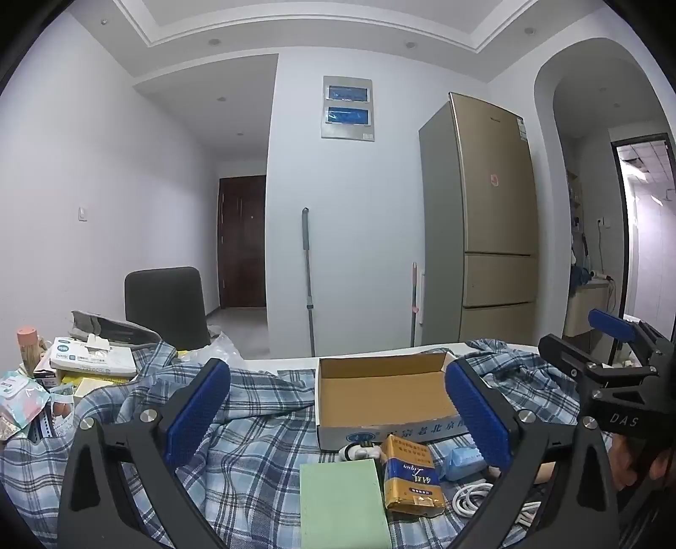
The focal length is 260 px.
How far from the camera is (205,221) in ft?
11.04

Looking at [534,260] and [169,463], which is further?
[534,260]

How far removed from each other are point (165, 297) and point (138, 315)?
0.14 m

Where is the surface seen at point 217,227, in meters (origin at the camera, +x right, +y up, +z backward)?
(-1.953, 0.941, -3.850)

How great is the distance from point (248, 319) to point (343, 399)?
340.2 cm

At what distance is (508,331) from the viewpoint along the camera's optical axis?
113.2 cm

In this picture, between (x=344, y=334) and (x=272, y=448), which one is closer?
(x=272, y=448)

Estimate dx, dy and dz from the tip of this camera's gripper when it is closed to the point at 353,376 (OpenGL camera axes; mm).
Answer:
(29, -123, -302)

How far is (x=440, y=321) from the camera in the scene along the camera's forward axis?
1.34 m

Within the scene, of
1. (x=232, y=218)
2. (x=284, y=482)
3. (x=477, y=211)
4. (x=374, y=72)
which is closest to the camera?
(x=284, y=482)

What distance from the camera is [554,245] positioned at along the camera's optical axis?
1177 millimetres

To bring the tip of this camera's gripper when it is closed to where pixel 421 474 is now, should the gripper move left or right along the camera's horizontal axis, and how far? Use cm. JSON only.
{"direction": "right", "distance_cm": 7.7}

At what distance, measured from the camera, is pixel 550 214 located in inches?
46.35

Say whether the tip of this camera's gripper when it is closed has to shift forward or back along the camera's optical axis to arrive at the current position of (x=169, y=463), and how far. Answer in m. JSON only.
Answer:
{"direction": "back", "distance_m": 0.076}

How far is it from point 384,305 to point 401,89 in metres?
1.49

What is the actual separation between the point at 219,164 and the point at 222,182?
0.34 metres

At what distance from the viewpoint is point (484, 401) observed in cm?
7.6

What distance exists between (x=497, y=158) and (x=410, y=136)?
2.084 ft

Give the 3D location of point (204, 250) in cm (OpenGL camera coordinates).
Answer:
(-191.3, 50.2, -337.6)

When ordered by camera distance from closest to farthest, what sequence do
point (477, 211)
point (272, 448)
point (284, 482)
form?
point (284, 482)
point (272, 448)
point (477, 211)

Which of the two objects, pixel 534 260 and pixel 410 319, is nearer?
pixel 534 260

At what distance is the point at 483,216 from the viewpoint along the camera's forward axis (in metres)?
1.03

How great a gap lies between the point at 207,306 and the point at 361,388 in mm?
3667

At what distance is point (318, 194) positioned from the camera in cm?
143.7

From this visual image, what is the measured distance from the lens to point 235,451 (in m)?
0.24

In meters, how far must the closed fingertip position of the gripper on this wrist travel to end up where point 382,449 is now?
0.16

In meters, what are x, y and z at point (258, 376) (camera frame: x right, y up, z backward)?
(-0.122, -0.140, -0.370)
